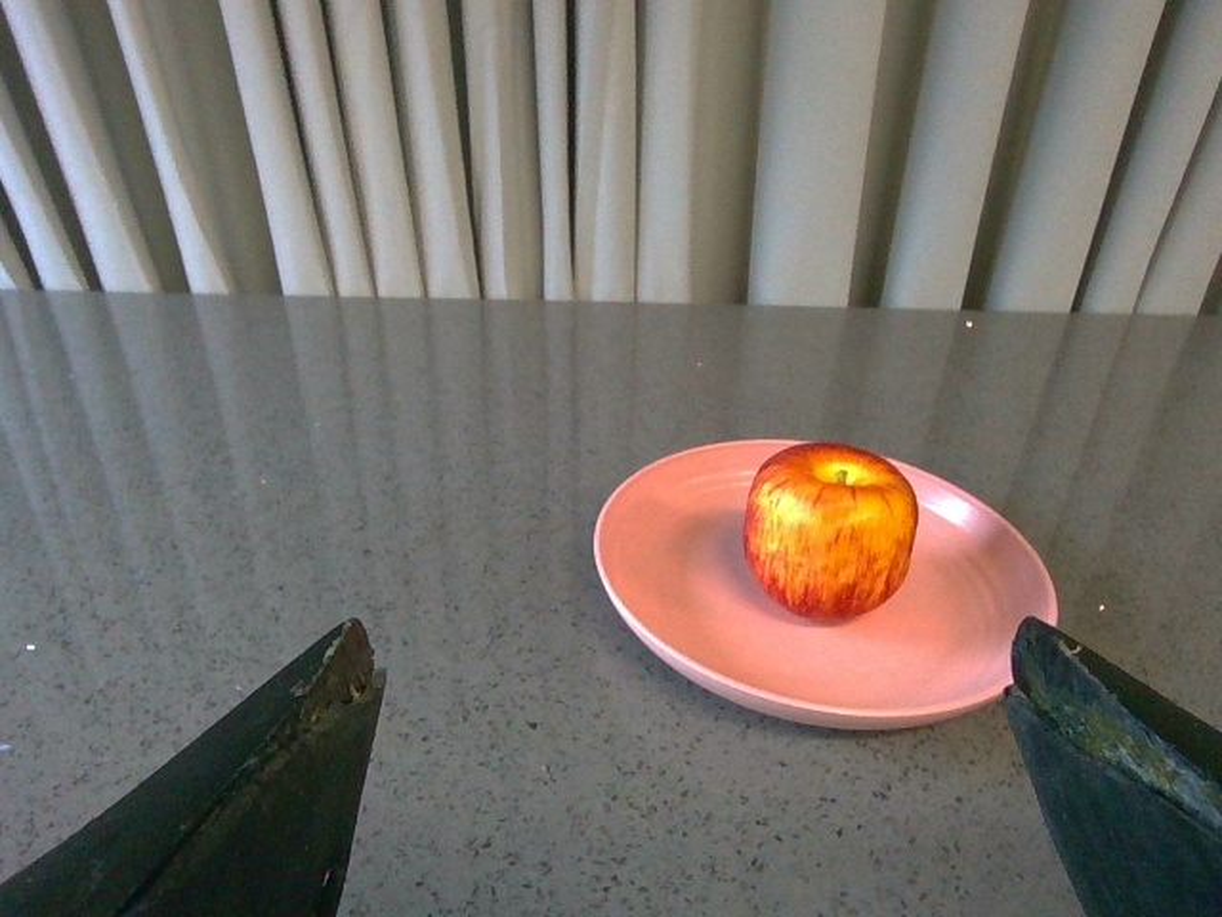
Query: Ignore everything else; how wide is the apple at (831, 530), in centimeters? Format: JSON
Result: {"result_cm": 6.8}
